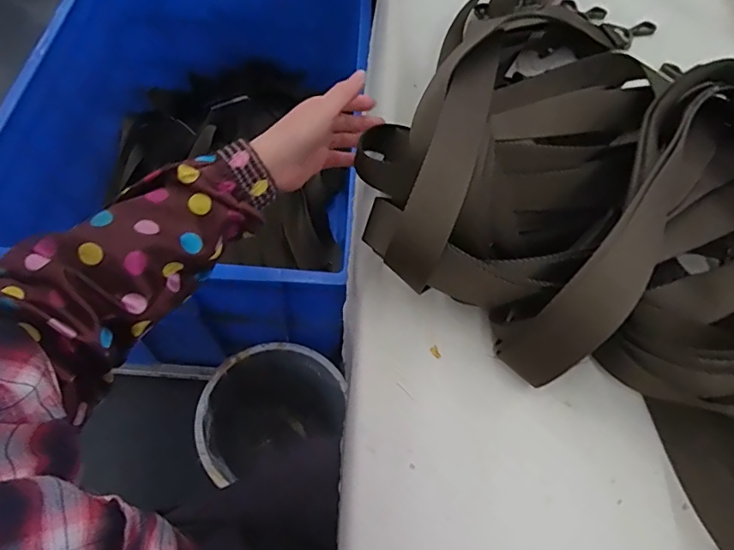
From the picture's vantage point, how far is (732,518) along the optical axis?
351 millimetres

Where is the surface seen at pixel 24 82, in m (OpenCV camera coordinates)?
(-0.612, -0.343, 0.812)

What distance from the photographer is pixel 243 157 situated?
0.38 m

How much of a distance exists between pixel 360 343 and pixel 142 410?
80.3cm

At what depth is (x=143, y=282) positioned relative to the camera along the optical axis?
0.35m

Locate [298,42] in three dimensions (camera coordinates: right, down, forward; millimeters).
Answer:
(-188, -625, 1291)

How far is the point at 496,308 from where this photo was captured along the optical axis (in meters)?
0.38

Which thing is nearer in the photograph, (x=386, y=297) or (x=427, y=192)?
(x=427, y=192)

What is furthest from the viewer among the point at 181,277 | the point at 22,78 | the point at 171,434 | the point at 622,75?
the point at 171,434

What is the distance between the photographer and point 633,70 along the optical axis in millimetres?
463

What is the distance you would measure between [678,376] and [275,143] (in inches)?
13.69

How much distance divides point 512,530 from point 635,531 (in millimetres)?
84

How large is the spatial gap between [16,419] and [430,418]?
26.9 cm

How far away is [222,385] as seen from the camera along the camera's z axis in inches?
33.29

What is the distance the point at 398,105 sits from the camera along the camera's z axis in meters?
0.53

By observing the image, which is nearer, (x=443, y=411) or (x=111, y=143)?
(x=443, y=411)

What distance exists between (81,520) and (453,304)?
29.6cm

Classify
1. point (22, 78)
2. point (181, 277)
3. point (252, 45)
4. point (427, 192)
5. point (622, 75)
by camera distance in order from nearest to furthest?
point (427, 192) < point (181, 277) < point (622, 75) < point (22, 78) < point (252, 45)

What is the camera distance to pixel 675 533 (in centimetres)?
35.5

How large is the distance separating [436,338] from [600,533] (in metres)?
0.17

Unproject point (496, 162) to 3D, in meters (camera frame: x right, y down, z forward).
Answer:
(0.095, -0.085, 0.378)

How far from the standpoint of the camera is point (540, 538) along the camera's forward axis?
344mm
